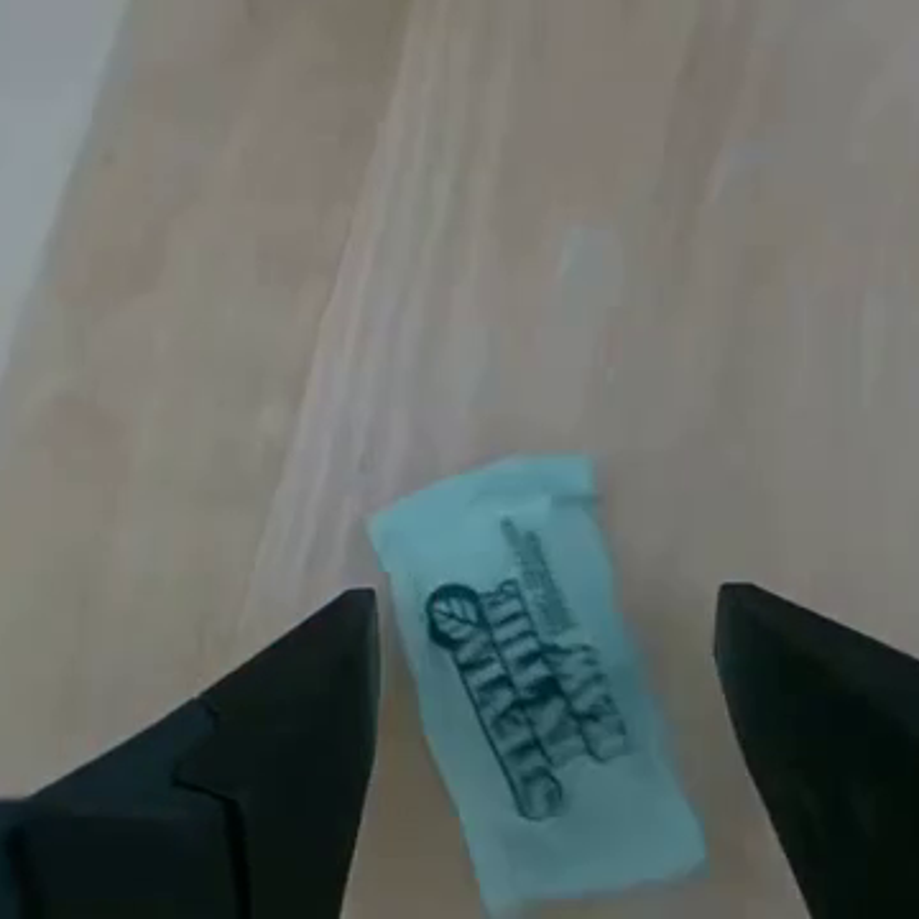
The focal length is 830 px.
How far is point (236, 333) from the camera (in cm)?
12.3
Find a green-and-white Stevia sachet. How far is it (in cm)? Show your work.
Pixel: (537, 677)
Edges: (423, 719), (638, 654)
Apparent span = √((638 - 423)² + (719 - 654)²) = 225 px
Real span ≈ 3.0 cm
Depth = focal length × real span / apparent span = 830 × 3.0 / 225 = 11.1 cm
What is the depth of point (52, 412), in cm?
12.2
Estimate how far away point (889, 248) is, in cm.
12.0
